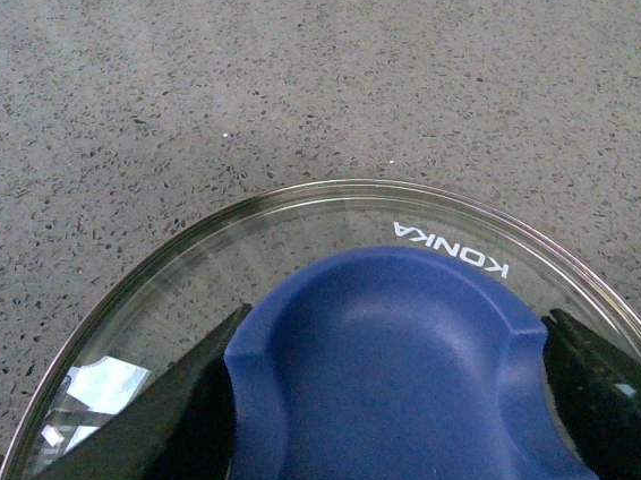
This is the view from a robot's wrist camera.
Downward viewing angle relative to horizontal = 55 degrees
